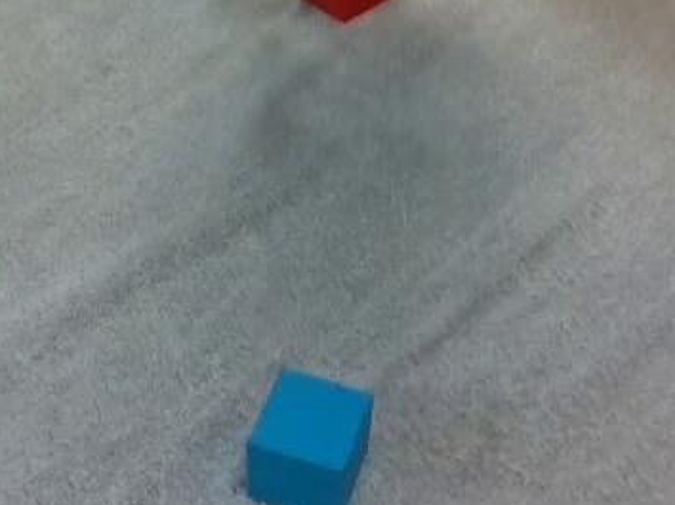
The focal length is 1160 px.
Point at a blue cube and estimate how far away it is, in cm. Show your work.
Position in the image: (306, 448)
Opposite edges: (254, 428), (362, 462)
Size in pixels = √((362 - 254)² + (462 - 428)²) = 113 px
Physical size ≈ 4.2 cm
Depth = focal length · physical size / size in pixels = 1160 · 4.2 / 113 = 43.1 cm
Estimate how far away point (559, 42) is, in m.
0.615
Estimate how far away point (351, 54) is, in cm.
60.5
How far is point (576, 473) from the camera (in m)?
0.449
